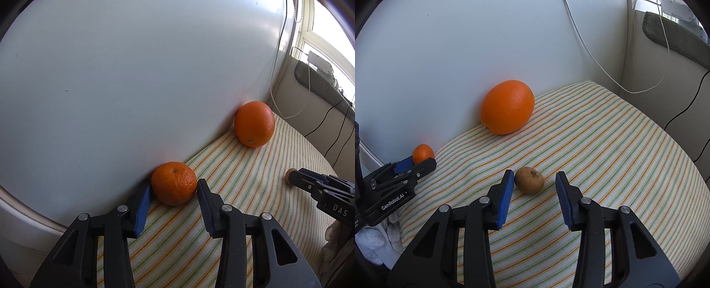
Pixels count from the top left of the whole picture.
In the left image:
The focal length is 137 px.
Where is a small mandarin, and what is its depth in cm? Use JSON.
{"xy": [174, 187], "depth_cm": 9.7}
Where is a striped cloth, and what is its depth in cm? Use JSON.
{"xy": [244, 199], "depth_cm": 11.7}
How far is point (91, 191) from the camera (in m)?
0.07
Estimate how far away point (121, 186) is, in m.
0.09
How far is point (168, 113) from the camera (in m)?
0.08
